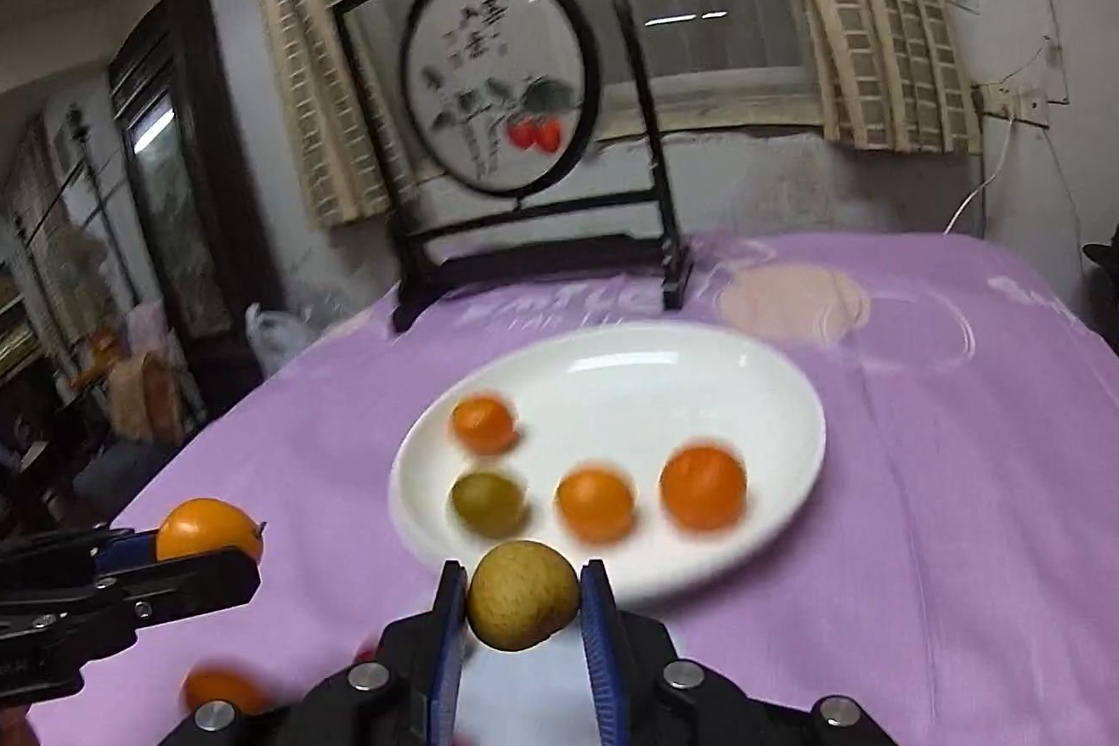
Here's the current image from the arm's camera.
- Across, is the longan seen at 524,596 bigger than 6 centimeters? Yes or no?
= No.
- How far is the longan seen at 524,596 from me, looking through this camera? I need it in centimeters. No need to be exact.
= 11
